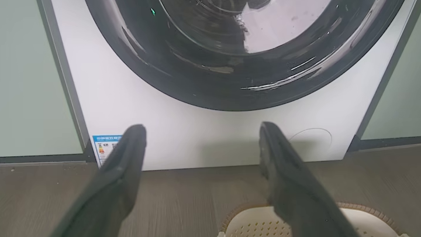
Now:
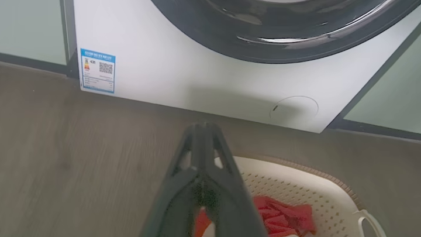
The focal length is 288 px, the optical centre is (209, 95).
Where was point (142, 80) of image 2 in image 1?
[155, 150]
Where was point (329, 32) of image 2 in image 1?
[317, 64]
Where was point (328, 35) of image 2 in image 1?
[317, 67]
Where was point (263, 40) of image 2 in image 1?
[258, 87]
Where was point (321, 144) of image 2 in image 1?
[347, 170]
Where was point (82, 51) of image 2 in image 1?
[94, 138]
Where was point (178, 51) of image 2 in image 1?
[182, 116]
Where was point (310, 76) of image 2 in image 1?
[314, 107]
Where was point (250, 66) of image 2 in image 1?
[253, 113]
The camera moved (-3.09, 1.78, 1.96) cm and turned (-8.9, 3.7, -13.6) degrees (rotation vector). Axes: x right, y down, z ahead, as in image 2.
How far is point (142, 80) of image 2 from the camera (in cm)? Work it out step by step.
In image 1: (155, 150)
Lens distortion: small
Without the rotation = (155, 150) rotated by (8.9, -3.7, 13.6) degrees = (130, 89)
Disparity in x = 130 - 142 = -12 px
Pixels from centre = 130 - 209 = -79 px
Depth = (focal length × move right - pixels from centre × move ahead) / disparity = (288 × (-3.09) - (-79) × 1.96) / (-12) = (-889.92 - (-154.84)) / (-12) = -735.08 / (-12) = 61.3 cm
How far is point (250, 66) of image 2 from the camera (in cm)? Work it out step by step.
In image 1: (253, 113)
Lens distortion: small
Without the rotation = (253, 113) rotated by (8.9, -3.7, 13.6) degrees = (234, 76)
Disparity in x = 234 - 250 = -16 px
Pixels from centre = 234 - 209 = 25 px
Depth = (focal length × move right - pixels from centre × move ahead) / disparity = (288 × (-3.09) - 25 × 1.96) / (-16) = (-889.92 - 49) / (-16) = -938.92 / (-16) = 58.7 cm
